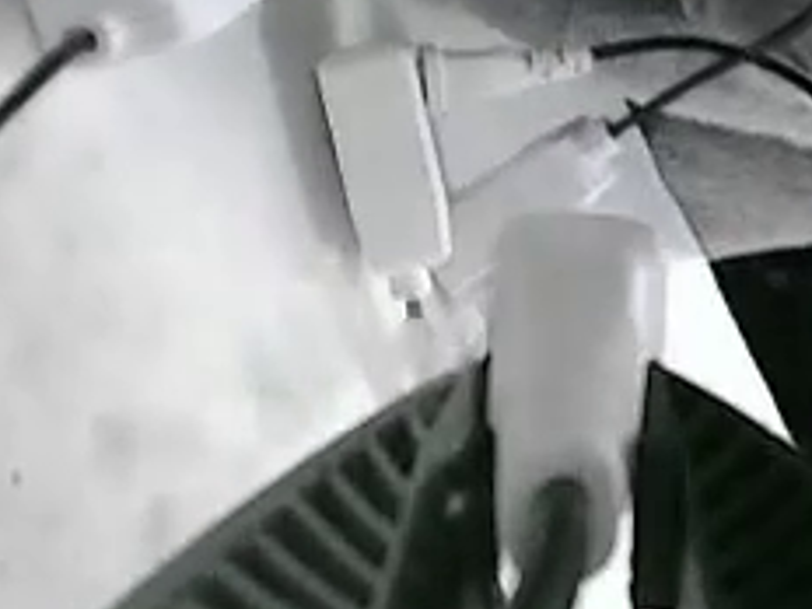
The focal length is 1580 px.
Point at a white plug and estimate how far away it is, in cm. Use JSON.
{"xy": [572, 309], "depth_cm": 12.6}
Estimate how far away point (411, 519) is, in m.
0.107
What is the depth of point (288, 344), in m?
0.291
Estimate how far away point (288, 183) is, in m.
0.300
